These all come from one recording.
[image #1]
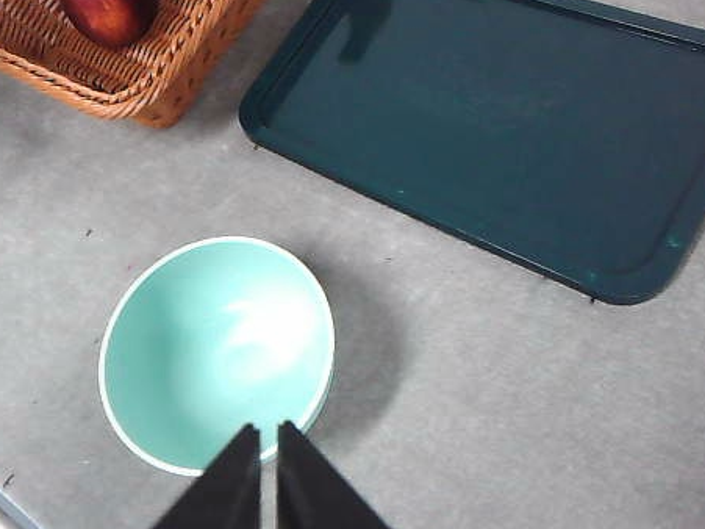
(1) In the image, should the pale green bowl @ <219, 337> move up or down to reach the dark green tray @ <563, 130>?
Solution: Up.
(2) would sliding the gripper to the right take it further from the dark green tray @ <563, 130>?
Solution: No.
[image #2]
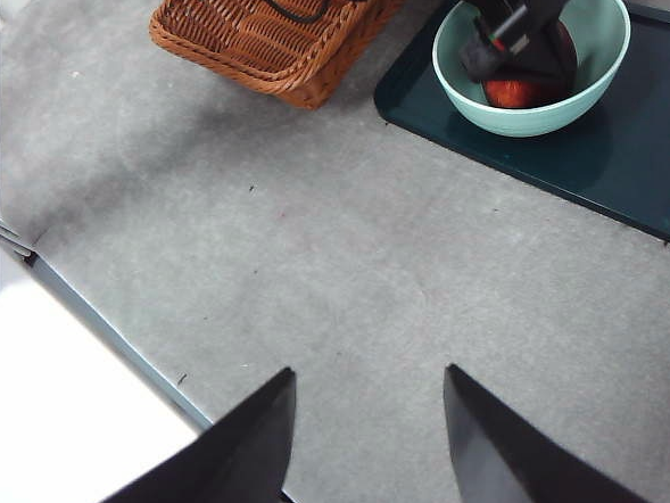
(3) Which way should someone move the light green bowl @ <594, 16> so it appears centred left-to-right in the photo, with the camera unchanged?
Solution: Left.
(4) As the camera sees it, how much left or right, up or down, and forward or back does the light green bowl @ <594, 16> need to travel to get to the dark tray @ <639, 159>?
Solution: 2.7 centimeters to the right; 9.5 centimeters down; 0.5 centimeters back.
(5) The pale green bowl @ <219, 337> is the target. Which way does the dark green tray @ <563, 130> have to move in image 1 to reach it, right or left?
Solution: Left.
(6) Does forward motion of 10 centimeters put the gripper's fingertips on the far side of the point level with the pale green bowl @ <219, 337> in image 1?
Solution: No.
